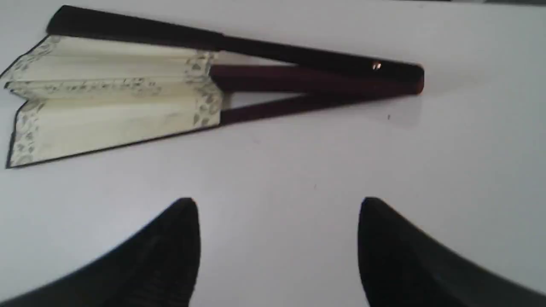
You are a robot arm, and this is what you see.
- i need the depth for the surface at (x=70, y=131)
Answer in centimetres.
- 32.0 centimetres
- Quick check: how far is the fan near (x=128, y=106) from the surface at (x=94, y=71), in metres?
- 0.056 metres
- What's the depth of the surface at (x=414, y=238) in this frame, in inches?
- 3.5 inches
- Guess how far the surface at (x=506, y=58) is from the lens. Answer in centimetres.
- 22.3 centimetres
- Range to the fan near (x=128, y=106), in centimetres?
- 30.4 centimetres
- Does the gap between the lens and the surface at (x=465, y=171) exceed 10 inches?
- no
